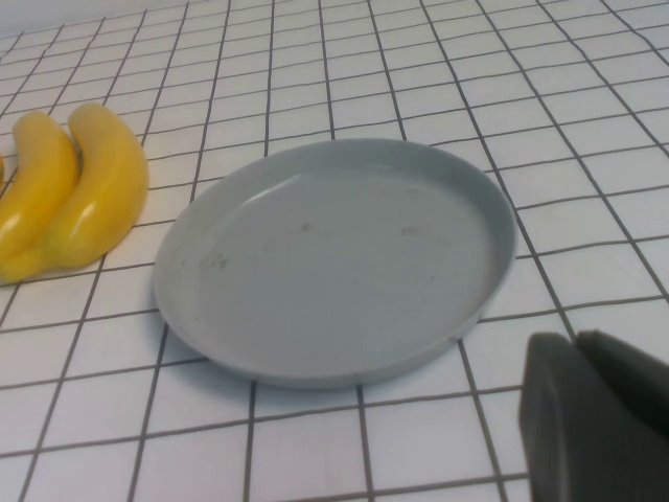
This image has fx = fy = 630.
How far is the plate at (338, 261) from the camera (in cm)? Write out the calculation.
Physical span ≈ 19.0 cm
Edge pixels: (155, 292), (514, 235)
Span in the image = √((514 - 155)² + (292 - 235)²) = 363 px
Distance = focal length × physical span / span in the image = 630 × 19.0 / 363 = 33.0 cm
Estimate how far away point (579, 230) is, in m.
0.342
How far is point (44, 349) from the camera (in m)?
0.344
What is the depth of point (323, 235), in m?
0.372
